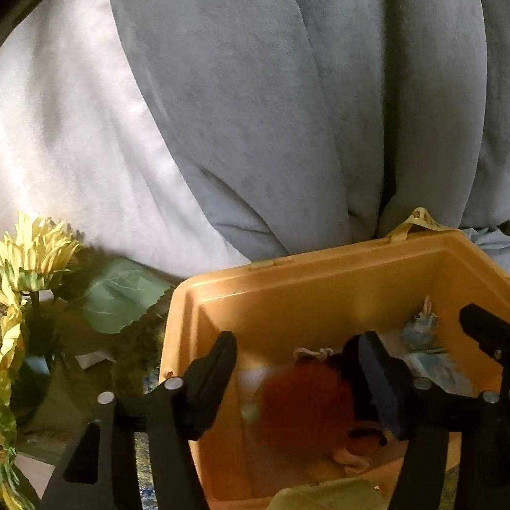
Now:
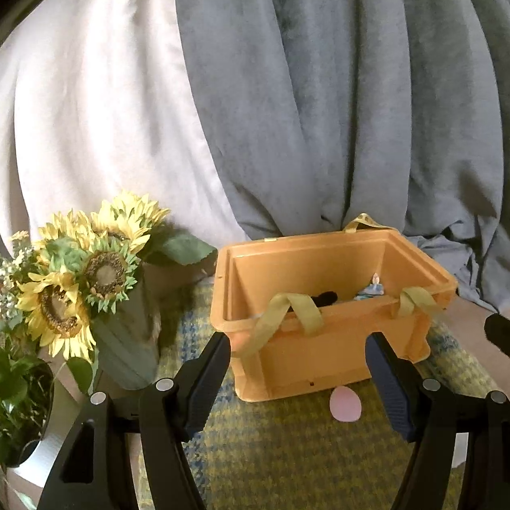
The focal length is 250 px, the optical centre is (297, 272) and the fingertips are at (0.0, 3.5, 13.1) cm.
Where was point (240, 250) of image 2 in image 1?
[210, 289]
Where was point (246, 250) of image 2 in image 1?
[220, 289]
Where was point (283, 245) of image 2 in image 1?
[285, 274]
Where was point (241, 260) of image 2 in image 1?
[213, 305]
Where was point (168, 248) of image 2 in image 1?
[90, 300]
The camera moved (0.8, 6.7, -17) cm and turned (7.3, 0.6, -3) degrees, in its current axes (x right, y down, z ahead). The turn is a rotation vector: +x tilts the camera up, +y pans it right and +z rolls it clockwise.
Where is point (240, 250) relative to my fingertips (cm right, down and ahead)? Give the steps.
Match in image 1: (210, 289)
Lens distortion: small
Corrected for the turn = (210, 289) rotated by (-7.3, -0.6, 3) degrees = (204, 317)
Shift in y = 317 - 250 = 67 px
Pixels from centre = 317 - 272 = 45 px
Depth = (focal length × move down - pixels from centre × move ahead) / shift = (250 × 6.7 - 45 × (-17)) / 67 = (1675 - (-765)) / 67 = 2440 / 67 = 36.4 cm
Right of the camera ≈ -8.5 cm
Down from the camera ≈ -3.3 cm
From the fingertips = (right, down, depth) - fingertips = (-8.5, -3.3, 36.4) - (0.0, 3.5, 13.1) = (-8.5, -6.8, 23.3) cm
Is that point where the fingertips would close? no
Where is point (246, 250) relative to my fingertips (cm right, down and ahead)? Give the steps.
Match in image 1: (220, 289)
Lens distortion: small
Corrected for the turn = (220, 289) rotated by (-7.3, -0.6, 3) degrees = (214, 317)
Shift in y = 317 - 250 = 67 px
Pixels from centre = 317 - 272 = 45 px
Depth = (focal length × move down - pixels from centre × move ahead) / shift = (250 × 6.7 - 45 × (-17)) / 67 = (1675 - (-765)) / 67 = 2440 / 67 = 36.4 cm
Right of the camera ≈ -7.6 cm
Down from the camera ≈ -3.2 cm
From the fingertips = (right, down, depth) - fingertips = (-7.6, -3.2, 36.4) - (0.0, 3.5, 13.1) = (-7.6, -6.7, 23.3) cm
Is that point where the fingertips would close? no
